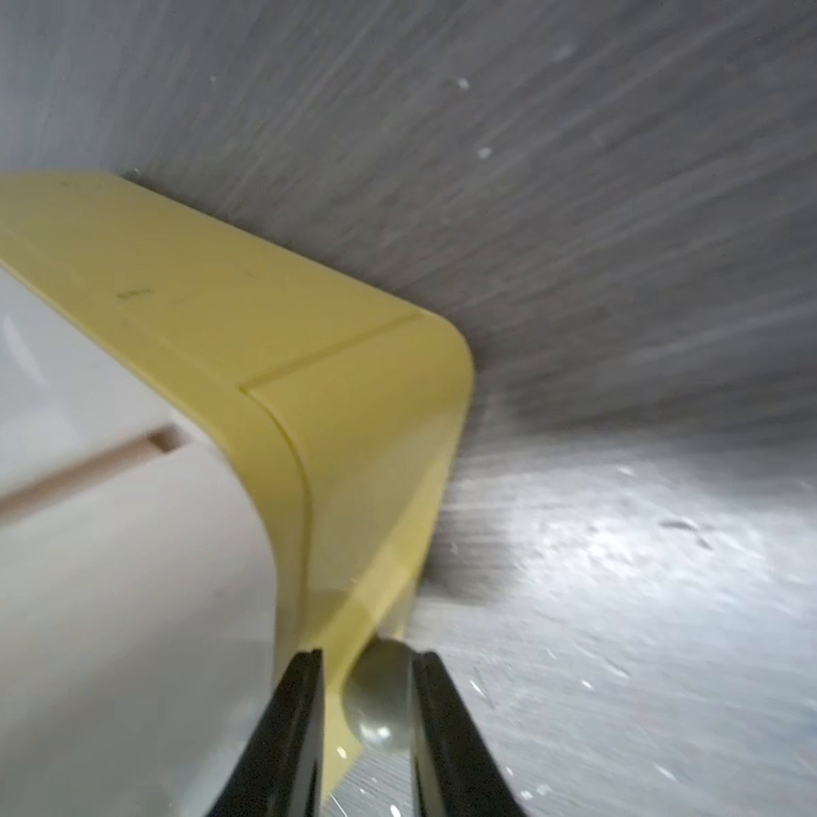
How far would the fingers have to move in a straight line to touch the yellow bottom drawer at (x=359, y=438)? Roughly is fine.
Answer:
Estimated at 2 inches.
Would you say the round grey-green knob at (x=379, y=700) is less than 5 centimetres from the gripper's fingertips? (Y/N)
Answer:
Y
